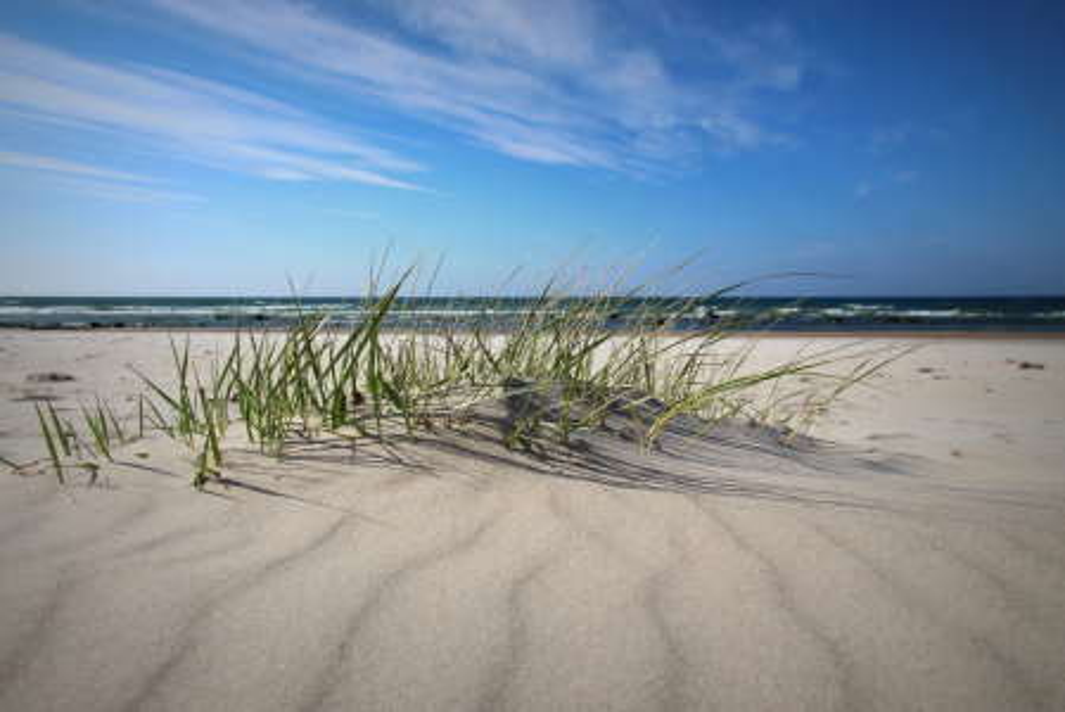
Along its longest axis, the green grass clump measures 1550 millimeters.
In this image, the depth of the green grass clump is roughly 1177 millimeters.
